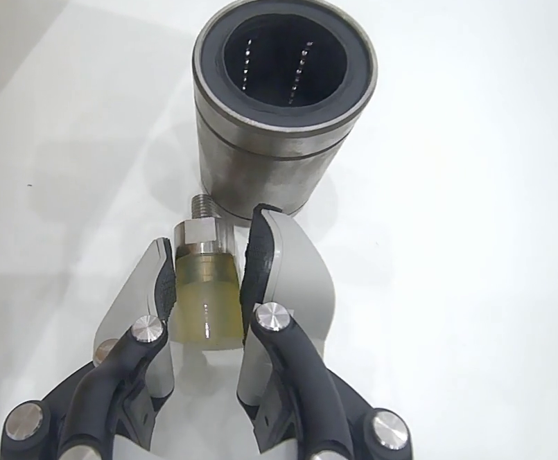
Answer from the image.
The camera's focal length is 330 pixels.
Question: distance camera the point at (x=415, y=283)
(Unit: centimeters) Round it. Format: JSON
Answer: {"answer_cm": 16}

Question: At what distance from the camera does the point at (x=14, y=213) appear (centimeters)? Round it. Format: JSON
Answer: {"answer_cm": 13}

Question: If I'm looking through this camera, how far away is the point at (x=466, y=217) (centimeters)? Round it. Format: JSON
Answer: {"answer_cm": 17}

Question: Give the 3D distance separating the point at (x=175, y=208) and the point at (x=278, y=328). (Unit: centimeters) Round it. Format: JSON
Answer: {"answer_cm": 9}

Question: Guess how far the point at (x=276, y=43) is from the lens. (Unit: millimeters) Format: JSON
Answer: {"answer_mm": 117}

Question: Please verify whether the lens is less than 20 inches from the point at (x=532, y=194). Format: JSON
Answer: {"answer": true}

